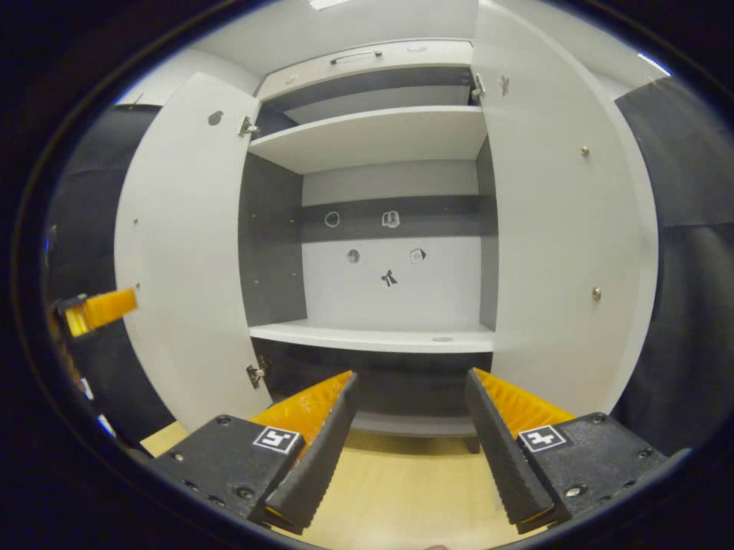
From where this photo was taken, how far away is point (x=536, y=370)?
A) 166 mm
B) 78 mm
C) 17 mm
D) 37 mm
A
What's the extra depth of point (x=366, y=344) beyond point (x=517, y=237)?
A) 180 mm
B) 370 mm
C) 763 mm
A
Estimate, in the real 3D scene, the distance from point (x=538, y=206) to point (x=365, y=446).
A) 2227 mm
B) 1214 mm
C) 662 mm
C
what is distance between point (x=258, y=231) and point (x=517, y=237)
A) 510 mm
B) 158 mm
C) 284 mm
A
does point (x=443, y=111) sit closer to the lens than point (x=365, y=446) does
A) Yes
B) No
A
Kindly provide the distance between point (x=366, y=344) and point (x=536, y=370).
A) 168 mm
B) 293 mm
B
